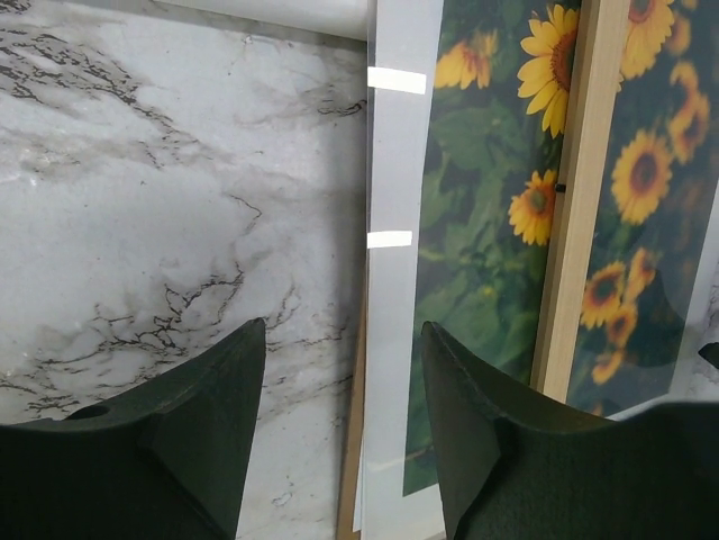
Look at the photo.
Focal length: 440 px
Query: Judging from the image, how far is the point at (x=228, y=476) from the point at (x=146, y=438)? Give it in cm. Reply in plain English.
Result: Straight-line distance, the point at (x=228, y=476) to the point at (x=146, y=438): 4.7 cm.
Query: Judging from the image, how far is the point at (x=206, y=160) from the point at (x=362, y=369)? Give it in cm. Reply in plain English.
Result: Straight-line distance, the point at (x=206, y=160) to the point at (x=362, y=369): 11.3 cm.
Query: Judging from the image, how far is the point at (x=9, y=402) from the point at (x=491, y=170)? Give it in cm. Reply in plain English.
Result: Straight-line distance, the point at (x=9, y=402) to the point at (x=491, y=170): 21.5 cm.
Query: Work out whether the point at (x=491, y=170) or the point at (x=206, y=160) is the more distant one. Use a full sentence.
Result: Of the point at (x=491, y=170) and the point at (x=206, y=160), the camera is farther from the point at (x=491, y=170).
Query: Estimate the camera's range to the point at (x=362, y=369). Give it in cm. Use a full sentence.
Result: The distance between the lens and the point at (x=362, y=369) is 20.6 cm.
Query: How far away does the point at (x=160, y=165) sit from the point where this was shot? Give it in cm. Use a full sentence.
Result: The point at (x=160, y=165) has a depth from the camera of 16.4 cm.
